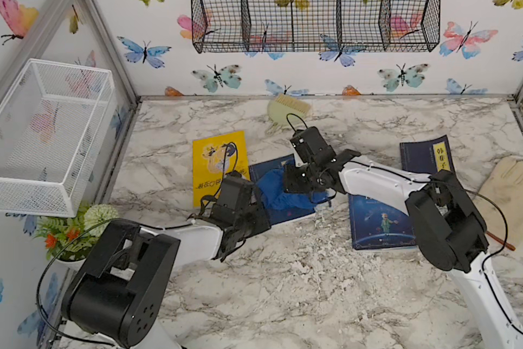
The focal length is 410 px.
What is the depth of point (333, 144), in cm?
112.9
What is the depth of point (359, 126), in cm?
117.1
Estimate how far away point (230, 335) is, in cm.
81.7
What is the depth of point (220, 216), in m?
0.763
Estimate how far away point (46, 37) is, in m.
0.830
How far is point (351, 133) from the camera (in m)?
1.153
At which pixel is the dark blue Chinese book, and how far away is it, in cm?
(255, 172), 105.0 cm
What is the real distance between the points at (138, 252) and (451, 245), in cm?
43.2
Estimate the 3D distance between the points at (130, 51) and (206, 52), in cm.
31.6
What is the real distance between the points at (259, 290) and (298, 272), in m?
0.091
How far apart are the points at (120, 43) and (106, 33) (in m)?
0.052
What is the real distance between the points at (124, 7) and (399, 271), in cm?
91.7
